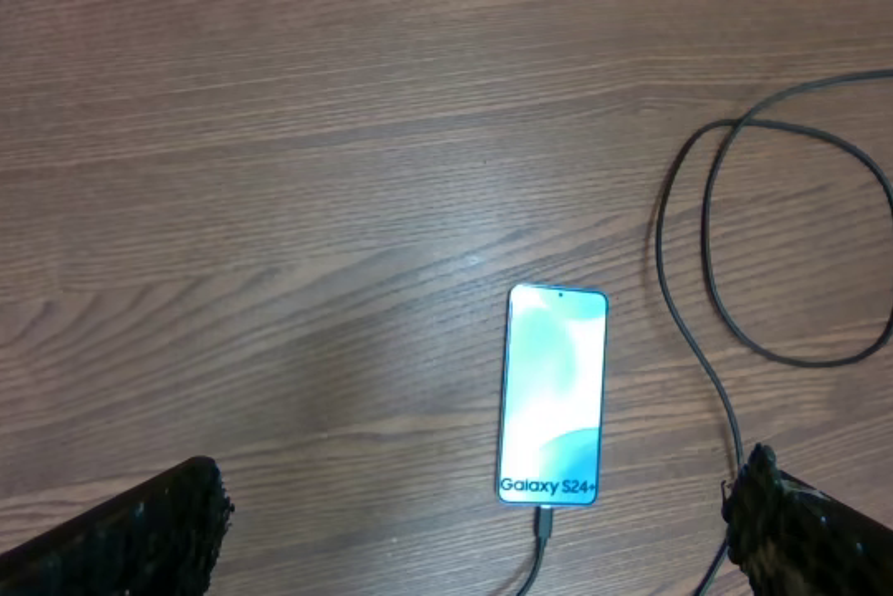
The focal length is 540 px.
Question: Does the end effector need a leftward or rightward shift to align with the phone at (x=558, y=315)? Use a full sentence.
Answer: Relative to the gripper, the phone at (x=558, y=315) is on the right.

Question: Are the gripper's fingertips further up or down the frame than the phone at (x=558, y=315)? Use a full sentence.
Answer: In the frame, the gripper's fingertips appear further down.

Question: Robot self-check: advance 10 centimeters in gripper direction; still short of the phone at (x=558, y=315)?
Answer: Yes

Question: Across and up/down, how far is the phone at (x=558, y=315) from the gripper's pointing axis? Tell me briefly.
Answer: You'd move 5.2 centimeters right and 11.4 centimeters down.

